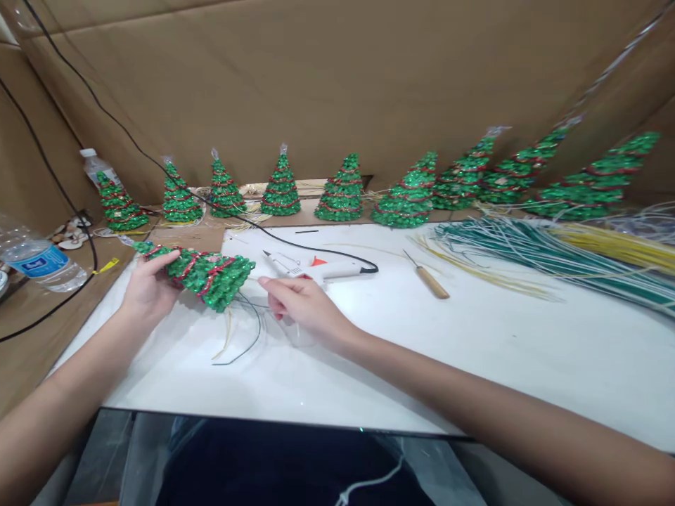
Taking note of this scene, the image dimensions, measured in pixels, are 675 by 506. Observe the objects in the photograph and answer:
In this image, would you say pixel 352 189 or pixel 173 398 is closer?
pixel 173 398

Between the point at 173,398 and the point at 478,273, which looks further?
the point at 478,273

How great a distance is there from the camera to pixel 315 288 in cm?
25.7

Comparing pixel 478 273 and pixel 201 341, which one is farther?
pixel 478 273

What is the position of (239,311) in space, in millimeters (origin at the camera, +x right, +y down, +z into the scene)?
(-125, 110, 287)

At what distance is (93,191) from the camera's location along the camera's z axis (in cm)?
36.1

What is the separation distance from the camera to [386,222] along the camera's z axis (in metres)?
0.545

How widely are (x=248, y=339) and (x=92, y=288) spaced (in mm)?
292

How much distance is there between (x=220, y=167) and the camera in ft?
1.407

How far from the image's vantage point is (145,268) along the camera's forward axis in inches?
7.25

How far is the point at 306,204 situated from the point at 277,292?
43.0 centimetres

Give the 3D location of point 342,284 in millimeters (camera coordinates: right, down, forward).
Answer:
(7, 63, 377)

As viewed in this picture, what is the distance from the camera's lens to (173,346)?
21.9 centimetres

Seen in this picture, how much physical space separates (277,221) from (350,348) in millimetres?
377

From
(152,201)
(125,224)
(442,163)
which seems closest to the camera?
(125,224)

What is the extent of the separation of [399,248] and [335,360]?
0.947 ft

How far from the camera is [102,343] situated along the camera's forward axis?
0.476 ft

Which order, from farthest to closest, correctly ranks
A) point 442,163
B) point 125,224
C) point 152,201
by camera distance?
point 442,163 → point 152,201 → point 125,224

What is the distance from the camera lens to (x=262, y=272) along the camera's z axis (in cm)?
36.5

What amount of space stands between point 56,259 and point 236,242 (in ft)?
1.018

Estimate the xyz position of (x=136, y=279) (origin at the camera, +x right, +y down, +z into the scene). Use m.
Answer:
(-0.202, 0.039, 0.176)

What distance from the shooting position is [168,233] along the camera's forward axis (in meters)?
0.401

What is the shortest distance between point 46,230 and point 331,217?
0.610 meters
